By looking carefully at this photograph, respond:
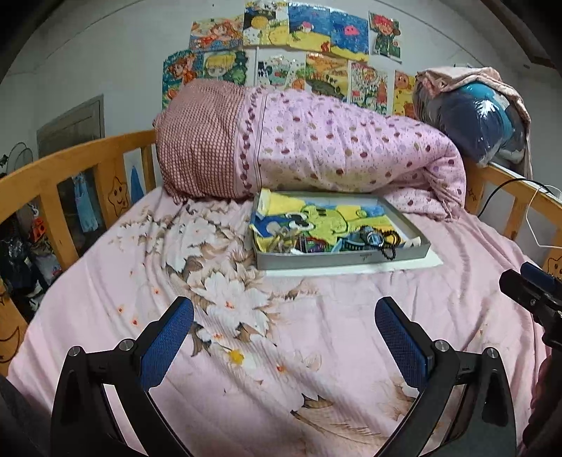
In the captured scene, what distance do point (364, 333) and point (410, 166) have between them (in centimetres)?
45.8

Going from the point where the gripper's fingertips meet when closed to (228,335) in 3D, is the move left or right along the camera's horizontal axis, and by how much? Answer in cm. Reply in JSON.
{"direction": "left", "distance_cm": 5.9}

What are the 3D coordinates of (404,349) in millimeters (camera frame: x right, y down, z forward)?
(51, 47, 71)

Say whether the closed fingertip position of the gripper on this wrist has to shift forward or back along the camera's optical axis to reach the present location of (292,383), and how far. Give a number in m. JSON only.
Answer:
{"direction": "forward", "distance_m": 0.046}

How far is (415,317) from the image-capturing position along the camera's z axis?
250mm

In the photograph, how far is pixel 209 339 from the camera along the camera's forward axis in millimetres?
198

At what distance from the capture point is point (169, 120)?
489 millimetres

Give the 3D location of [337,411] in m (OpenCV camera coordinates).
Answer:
(0.052, 0.162, 0.148)

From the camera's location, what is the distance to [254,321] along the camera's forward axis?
0.25 m

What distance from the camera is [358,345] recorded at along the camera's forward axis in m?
0.22

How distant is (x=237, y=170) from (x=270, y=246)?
0.24 metres

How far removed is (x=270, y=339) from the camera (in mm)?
227

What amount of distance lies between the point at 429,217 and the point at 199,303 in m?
0.62

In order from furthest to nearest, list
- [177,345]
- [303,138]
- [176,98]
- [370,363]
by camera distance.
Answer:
[176,98] → [303,138] → [370,363] → [177,345]

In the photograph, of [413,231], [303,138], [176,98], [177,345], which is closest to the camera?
[177,345]

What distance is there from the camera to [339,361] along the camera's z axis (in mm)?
203

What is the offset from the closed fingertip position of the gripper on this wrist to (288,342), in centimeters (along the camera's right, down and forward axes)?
(0.8, 8.5, 9.4)

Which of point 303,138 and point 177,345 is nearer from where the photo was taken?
point 177,345

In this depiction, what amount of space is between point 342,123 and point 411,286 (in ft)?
1.43

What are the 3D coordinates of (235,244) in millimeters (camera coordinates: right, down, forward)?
(-81, 13, 368)

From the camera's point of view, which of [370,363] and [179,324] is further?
[370,363]

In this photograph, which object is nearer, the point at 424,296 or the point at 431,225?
the point at 424,296

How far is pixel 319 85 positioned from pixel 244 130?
2.754ft

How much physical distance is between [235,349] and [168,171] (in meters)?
0.48

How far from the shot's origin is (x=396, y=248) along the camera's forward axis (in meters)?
0.34

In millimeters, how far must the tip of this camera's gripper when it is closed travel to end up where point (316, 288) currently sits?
187

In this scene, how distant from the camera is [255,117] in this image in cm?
49.0
